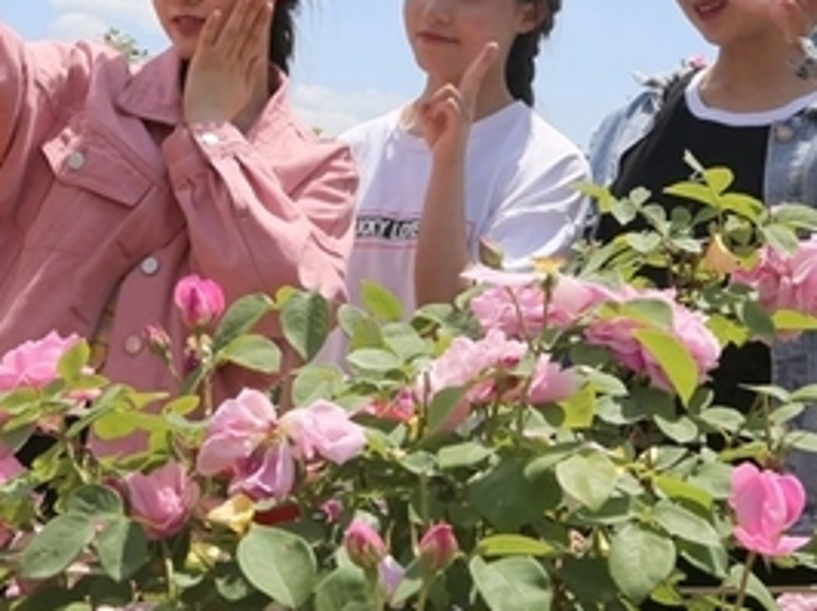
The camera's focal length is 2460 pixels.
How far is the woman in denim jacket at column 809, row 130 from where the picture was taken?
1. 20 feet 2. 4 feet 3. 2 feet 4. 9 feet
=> 4. 9 feet
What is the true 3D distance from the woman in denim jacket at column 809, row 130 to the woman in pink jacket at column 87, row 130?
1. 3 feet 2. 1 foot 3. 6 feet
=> 1. 3 feet
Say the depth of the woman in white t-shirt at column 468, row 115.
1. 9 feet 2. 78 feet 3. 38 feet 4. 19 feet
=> 1. 9 feet
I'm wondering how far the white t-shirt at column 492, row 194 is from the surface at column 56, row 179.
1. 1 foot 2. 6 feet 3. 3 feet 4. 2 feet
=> 4. 2 feet
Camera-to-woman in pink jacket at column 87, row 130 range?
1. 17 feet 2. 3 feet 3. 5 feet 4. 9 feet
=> 4. 9 feet
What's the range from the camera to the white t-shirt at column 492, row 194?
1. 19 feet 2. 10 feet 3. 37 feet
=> 2. 10 feet
